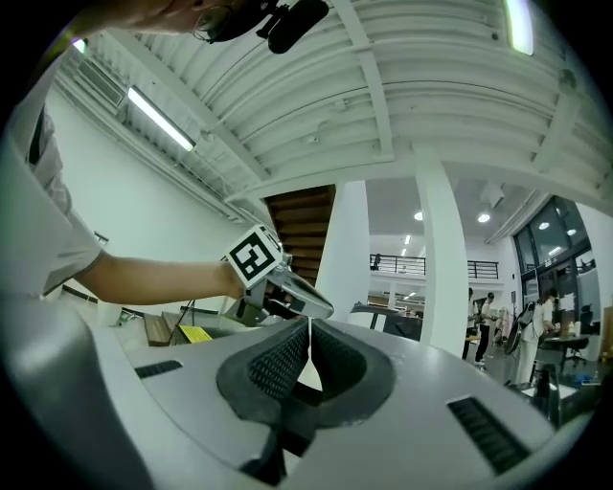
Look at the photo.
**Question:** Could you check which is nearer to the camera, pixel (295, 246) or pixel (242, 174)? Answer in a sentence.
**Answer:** In this photo, of pixel (295, 246) and pixel (242, 174), the one closer to the camera is pixel (242, 174).

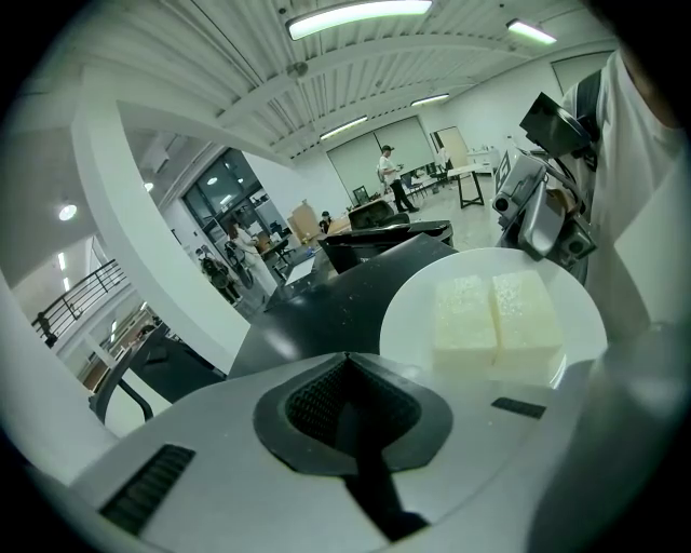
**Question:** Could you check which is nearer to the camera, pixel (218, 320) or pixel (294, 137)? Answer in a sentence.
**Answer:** In this photo, of pixel (218, 320) and pixel (294, 137), the one closer to the camera is pixel (218, 320).

